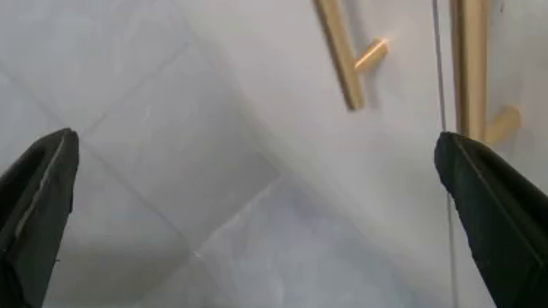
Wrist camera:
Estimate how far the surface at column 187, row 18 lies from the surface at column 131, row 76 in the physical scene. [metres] 0.108 m
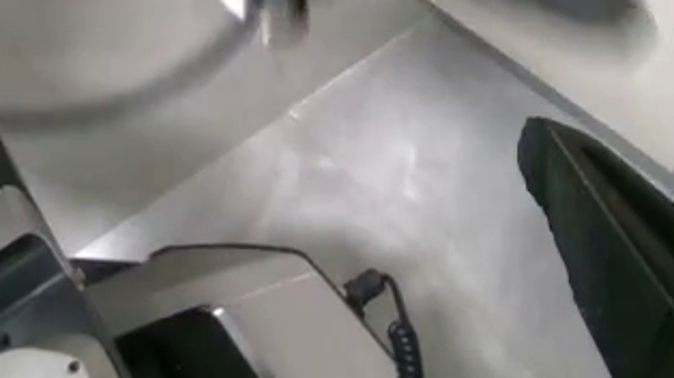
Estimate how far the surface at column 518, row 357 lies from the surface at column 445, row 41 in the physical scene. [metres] 0.458 m
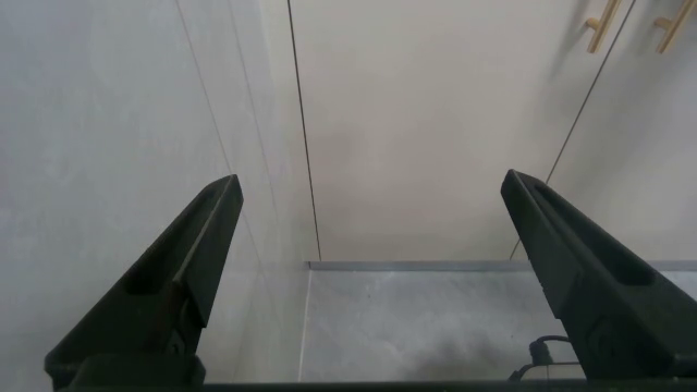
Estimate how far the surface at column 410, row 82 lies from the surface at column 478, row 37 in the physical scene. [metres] 0.097 m
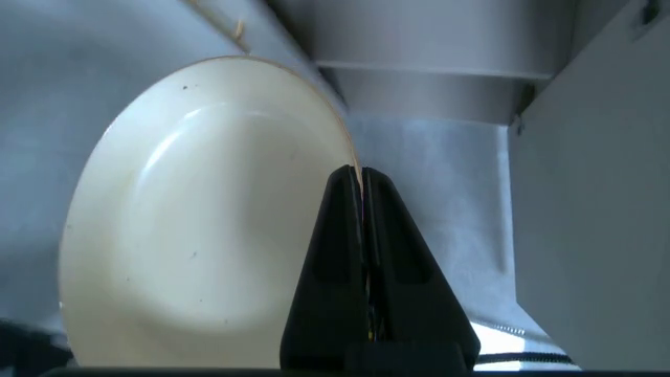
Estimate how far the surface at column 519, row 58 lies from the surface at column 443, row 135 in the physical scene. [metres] 0.409 m
